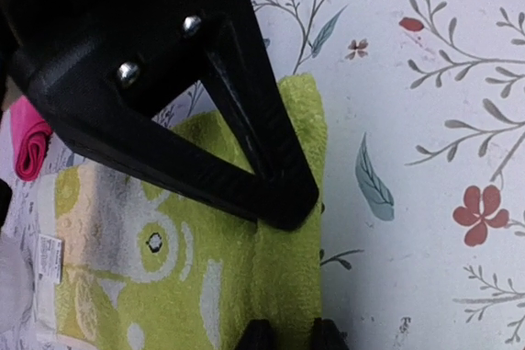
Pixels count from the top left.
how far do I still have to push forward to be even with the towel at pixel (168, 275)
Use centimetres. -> 3.2
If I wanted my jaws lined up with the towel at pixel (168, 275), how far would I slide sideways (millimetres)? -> left: 54
